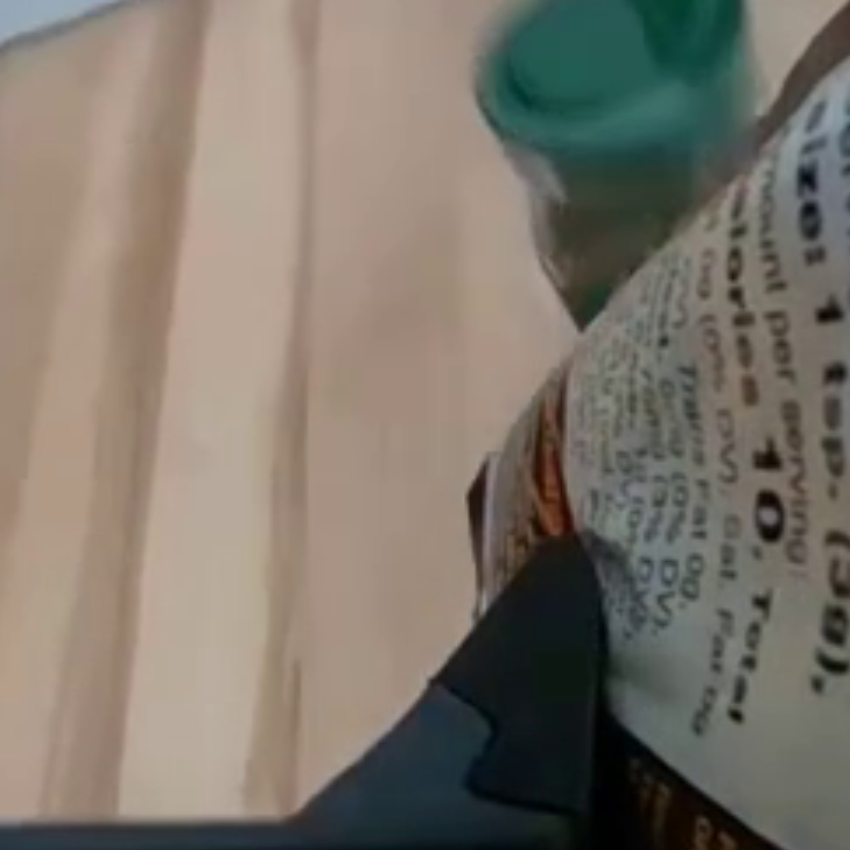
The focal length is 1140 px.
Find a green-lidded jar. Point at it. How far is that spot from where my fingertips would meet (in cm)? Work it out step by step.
Where the fingertips would meet: at (646, 582), depth ≈ 10.9 cm
Green-lidded jar: at (620, 68), depth ≈ 17.0 cm
Forward = object depth - fingertip depth = 17.0 - 10.9 = 6.1 cm
Right of the fingertips ≈ 0.2 cm
Down from the fingertips ≈ -6.7 cm
Straight-line distance = √(forward² + right² + down²) = √(6.1² + 0.2² + (-6.7)²) = 9.1 cm
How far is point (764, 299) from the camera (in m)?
0.073
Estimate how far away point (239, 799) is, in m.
0.248
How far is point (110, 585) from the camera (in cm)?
29.4
